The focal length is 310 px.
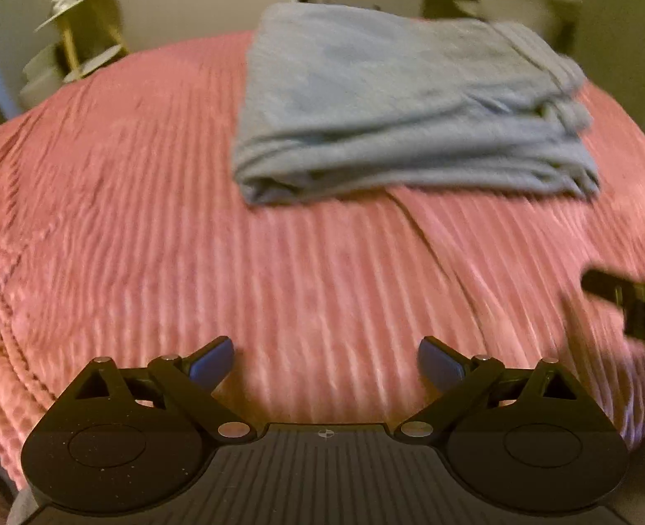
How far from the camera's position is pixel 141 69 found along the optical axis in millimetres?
343

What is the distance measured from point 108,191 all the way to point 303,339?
0.22 meters

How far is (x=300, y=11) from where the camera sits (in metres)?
0.25

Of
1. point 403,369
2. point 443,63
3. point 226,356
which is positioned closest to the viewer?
point 226,356

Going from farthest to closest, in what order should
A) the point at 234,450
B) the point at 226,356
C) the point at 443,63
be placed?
the point at 443,63, the point at 226,356, the point at 234,450

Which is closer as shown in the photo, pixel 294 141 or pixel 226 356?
pixel 226 356

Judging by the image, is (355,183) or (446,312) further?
(355,183)

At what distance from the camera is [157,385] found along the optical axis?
0.08 metres

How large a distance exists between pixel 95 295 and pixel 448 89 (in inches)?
11.47

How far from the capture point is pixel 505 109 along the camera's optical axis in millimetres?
194

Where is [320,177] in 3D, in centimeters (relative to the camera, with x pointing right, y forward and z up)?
(-0.1, 20.3, 5.7)

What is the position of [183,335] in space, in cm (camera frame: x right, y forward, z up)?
(-8.2, 16.9, -4.3)

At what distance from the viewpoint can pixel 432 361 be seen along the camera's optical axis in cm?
12.4

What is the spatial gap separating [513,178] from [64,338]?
0.36m

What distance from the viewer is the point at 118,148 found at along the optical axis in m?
0.26

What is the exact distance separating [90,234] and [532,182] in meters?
0.36

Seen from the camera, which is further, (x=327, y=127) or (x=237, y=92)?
(x=237, y=92)

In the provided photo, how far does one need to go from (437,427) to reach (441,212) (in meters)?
0.17

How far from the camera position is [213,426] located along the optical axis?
0.202 feet

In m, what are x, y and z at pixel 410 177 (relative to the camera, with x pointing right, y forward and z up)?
(0.059, 0.199, 0.057)

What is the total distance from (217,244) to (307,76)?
141 mm

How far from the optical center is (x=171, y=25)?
121.9cm

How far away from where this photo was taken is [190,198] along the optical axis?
0.22m
